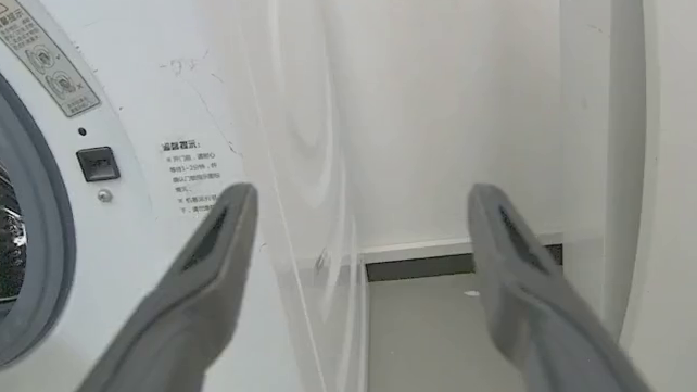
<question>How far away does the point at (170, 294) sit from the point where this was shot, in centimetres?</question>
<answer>8.4 cm</answer>
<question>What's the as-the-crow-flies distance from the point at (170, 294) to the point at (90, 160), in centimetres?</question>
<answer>28.8 cm</answer>
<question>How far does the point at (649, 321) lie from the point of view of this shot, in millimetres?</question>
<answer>546 mm</answer>
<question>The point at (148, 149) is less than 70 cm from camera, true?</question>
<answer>Yes</answer>
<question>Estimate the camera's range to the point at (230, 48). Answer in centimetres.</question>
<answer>29.8 cm</answer>
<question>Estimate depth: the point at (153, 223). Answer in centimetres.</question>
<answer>35.1 cm</answer>
